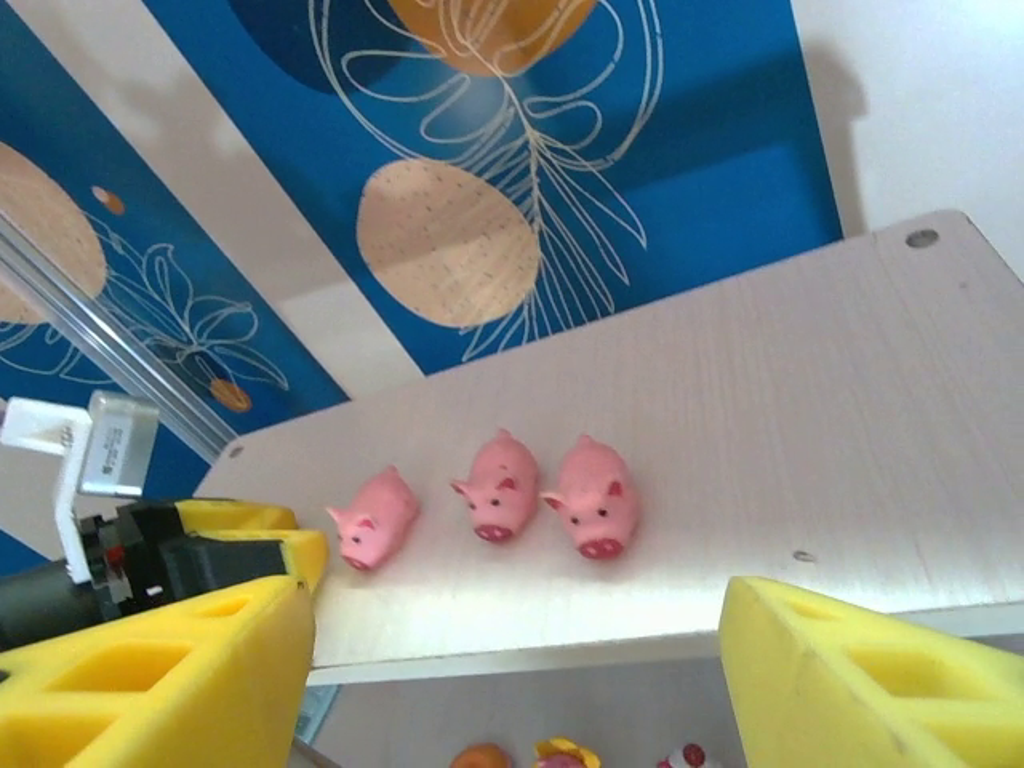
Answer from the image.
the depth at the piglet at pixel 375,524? The piglet at pixel 375,524 appears at a camera distance of 29.2 cm.
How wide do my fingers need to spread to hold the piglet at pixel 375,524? From the image, the width of the piglet at pixel 375,524 is estimated at 4.2 cm.
